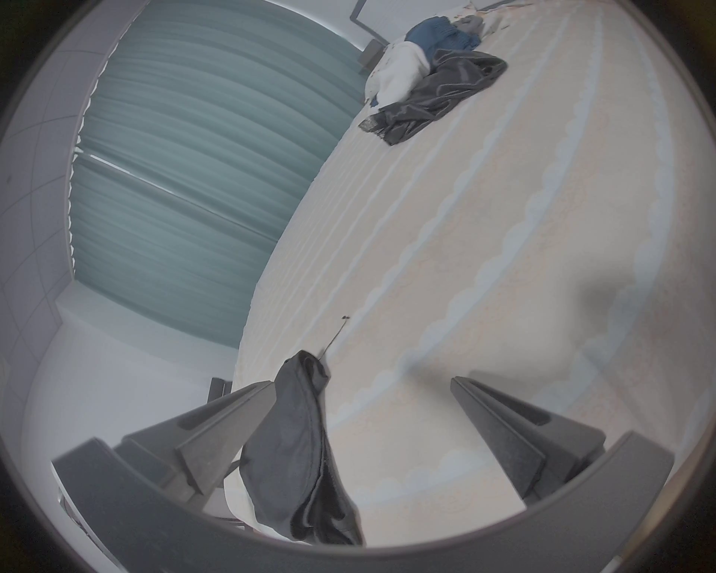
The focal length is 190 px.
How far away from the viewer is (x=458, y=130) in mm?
177

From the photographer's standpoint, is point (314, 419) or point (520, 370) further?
point (314, 419)

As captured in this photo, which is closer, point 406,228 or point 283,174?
point 406,228

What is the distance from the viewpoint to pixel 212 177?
1159 millimetres

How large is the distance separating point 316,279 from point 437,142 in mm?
291

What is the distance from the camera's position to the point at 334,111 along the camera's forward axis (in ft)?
3.772

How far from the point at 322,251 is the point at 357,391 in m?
0.286

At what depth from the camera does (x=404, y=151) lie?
264 mm

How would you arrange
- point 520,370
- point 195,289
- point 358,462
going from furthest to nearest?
point 195,289 > point 358,462 > point 520,370

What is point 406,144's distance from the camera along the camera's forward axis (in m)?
0.268

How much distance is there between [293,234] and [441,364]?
0.819m

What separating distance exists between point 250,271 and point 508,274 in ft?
6.443

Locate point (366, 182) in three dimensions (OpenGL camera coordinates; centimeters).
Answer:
(1.8, 19.5, -33.6)

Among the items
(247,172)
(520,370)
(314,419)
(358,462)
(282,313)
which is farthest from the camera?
(247,172)

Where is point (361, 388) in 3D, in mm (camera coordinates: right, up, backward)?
(4, -92, -165)

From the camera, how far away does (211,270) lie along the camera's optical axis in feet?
5.180

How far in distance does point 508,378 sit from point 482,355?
2.0 centimetres

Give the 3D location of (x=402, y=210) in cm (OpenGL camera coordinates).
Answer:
(5.3, 8.9, -21.2)

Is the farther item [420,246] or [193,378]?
[193,378]

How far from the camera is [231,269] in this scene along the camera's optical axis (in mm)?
1638

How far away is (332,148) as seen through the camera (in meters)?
1.302

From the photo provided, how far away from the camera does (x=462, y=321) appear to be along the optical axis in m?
0.116

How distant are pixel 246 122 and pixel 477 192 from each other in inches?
66.76
